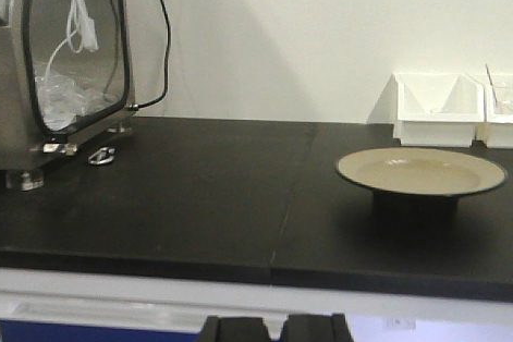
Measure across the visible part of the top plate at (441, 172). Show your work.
Real size ≈ 21.6 cm
Endpoints: (336, 167), (505, 175)
Apparent size = √((505 - 336)² + (175 - 167)²) = 169 px
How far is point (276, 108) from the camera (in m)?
1.270
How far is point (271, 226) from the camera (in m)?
0.680
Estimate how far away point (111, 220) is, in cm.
69.8
